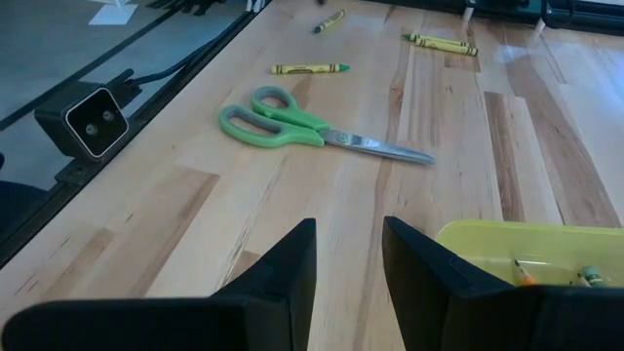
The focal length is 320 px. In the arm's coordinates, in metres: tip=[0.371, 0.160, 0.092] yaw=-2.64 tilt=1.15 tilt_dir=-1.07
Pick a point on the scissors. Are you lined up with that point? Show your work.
Scissors: pixel (295, 127)
Going straight down, the gripper lands at: (335, 330)
Gap right in the image ≈ -0.030 m
Gap up in the image ≈ 0.167 m
Image right, in the arm's axes = (cos(yaw), sin(yaw)) = (cos(-2.64), sin(-2.64)) = (-0.877, -0.481)
Image up, in the arm's axes = (-sin(yaw), cos(yaw)) = (0.481, -0.877)
Move = gap right × image right + gap up × image up = -0.030 × (-0.877, -0.481) + 0.167 × (0.481, -0.877) = (0.107, -0.132) m
Goal = tip + move = (0.371, 0.160) + (0.107, -0.132) = (0.478, 0.028) m
Distance to move = √(0.107² + (-0.132)²) = 0.170 m
Lined up (within 0.02 m)? 0.170 ≥ 0.02, so no
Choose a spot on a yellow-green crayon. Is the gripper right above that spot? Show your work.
Yellow-green crayon: pixel (341, 14)
Going straight down, the gripper lands at: (335, 330)
Gap right in the image ≈ 0.023 m
Gap up in the image ≈ 0.438 m
Image right, in the arm's axes = (cos(yaw), sin(yaw)) = (cos(-2.64), sin(-2.64)) = (-0.877, -0.481)
Image up, in the arm's axes = (-sin(yaw), cos(yaw)) = (0.481, -0.877)
Move = gap right × image right + gap up × image up = 0.023 × (-0.877, -0.481) + 0.438 × (0.481, -0.877) = (0.191, -0.395) m
Goal = tip + move = (0.371, 0.160) + (0.191, -0.395) = (0.562, -0.235) m
Distance to move = √(0.191² + (-0.395)²) = 0.439 m
Lined up (within 0.02 m)? 0.439 ≥ 0.02, so no
